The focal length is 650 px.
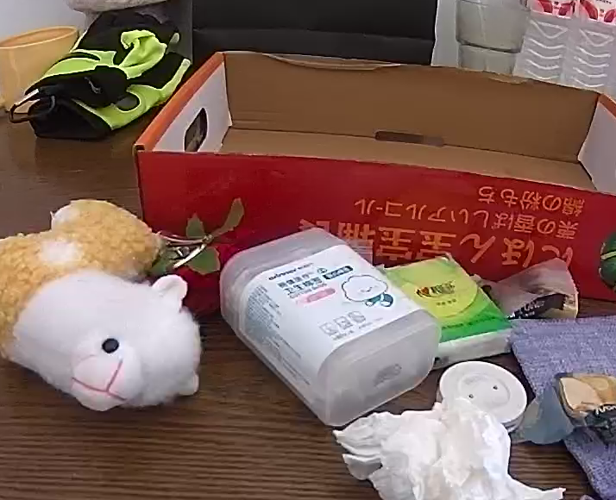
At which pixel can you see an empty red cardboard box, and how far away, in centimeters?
(420, 226), 32.6 centimeters

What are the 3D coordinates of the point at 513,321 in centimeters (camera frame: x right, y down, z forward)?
(10.5, 3.3, 31.6)

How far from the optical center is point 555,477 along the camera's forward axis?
0.241 m

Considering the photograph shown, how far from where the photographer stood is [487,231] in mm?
327

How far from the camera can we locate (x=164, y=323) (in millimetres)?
253

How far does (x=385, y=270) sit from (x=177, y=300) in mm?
115

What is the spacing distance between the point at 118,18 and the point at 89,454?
51.8 cm

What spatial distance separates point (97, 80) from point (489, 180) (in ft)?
1.188

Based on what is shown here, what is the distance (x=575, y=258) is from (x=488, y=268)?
0.050 metres

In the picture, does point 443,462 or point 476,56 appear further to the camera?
point 476,56

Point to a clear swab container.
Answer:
[330, 325]

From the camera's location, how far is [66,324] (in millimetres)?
246

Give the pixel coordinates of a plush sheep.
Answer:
(92, 303)

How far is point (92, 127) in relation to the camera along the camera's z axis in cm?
53.5

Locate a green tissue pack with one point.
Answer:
[450,312]

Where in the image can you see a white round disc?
[485, 394]

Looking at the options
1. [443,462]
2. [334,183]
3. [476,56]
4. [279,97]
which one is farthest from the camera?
[476,56]

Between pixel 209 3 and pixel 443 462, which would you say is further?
pixel 209 3

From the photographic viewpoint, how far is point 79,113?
0.533 meters

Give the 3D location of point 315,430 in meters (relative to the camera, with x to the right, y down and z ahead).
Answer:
(0.003, 0.075, 0.261)

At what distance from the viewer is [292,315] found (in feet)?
0.853

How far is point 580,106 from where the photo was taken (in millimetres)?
512
